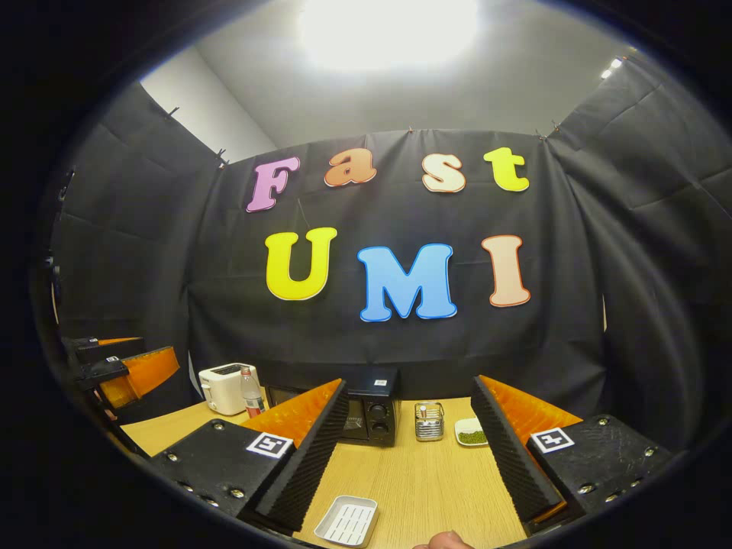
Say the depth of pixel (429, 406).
54.8 cm.
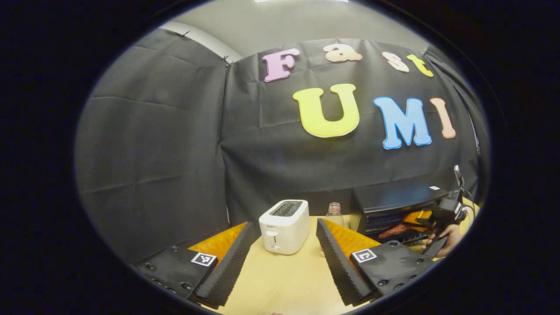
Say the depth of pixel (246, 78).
92.3 cm.
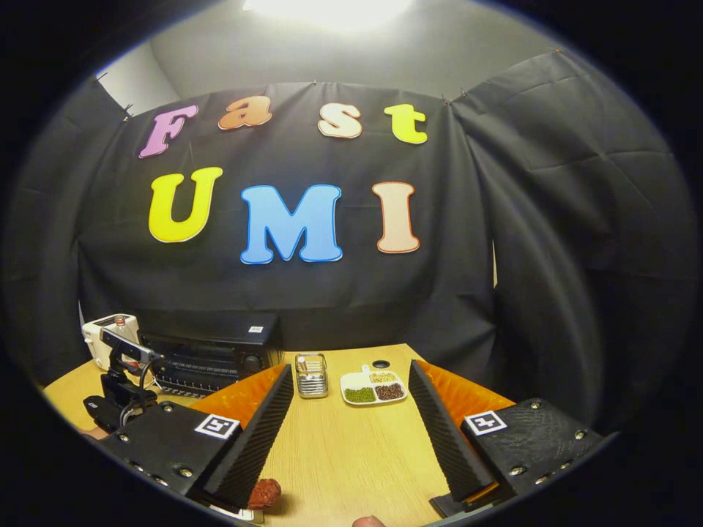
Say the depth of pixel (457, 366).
76.4 cm.
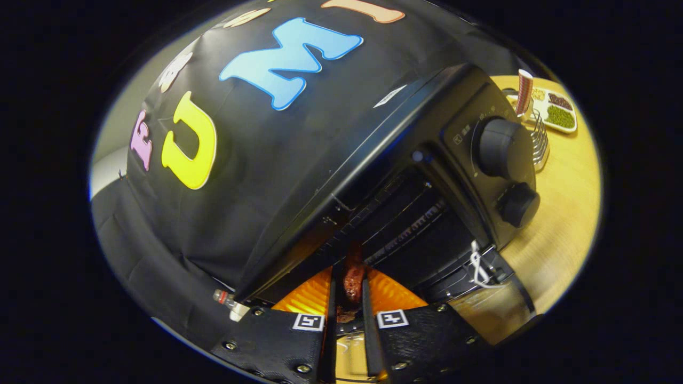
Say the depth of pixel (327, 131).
36.1 cm.
